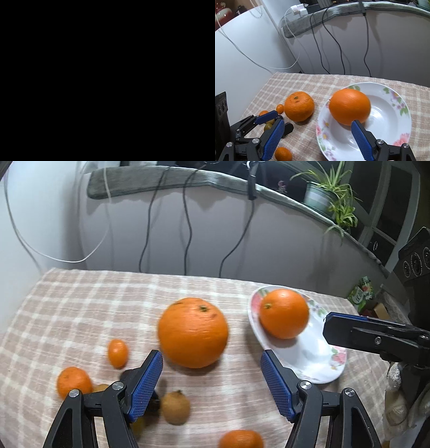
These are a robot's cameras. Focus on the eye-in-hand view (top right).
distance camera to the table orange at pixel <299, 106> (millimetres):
212
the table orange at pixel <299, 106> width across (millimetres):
72
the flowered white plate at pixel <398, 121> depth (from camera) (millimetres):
133
